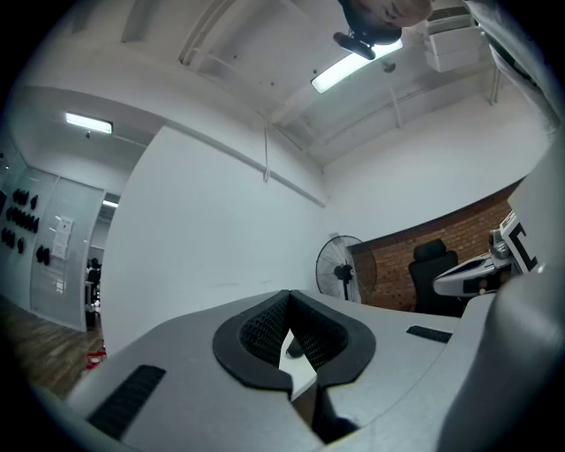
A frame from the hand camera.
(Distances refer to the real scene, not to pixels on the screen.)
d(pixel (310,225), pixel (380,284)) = 141 centimeters
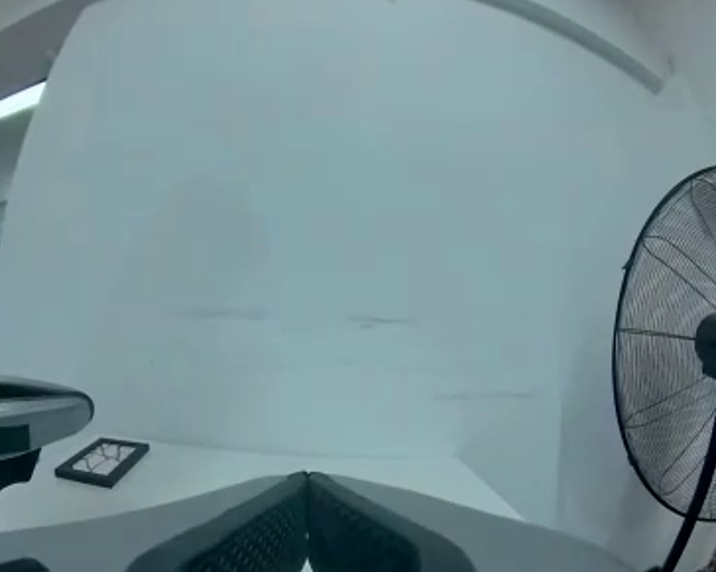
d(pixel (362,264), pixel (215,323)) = 32 centimeters
